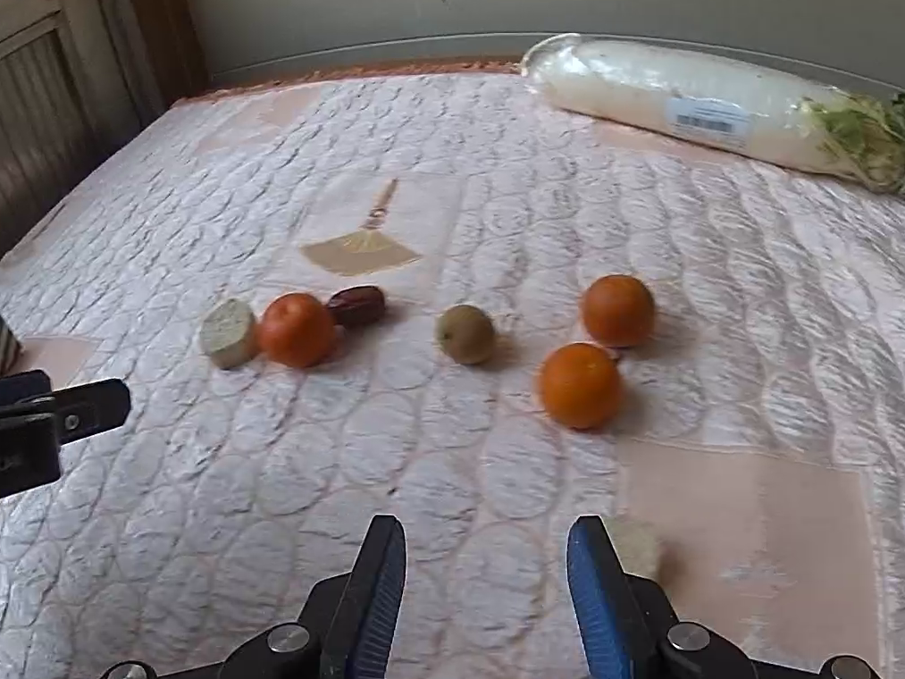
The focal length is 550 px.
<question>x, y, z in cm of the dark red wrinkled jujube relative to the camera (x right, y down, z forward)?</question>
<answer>(-5.4, -4.2, 25.2)</answer>
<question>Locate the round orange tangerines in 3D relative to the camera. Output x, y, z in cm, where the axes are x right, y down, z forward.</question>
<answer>(3.8, -0.3, 19.7)</answer>
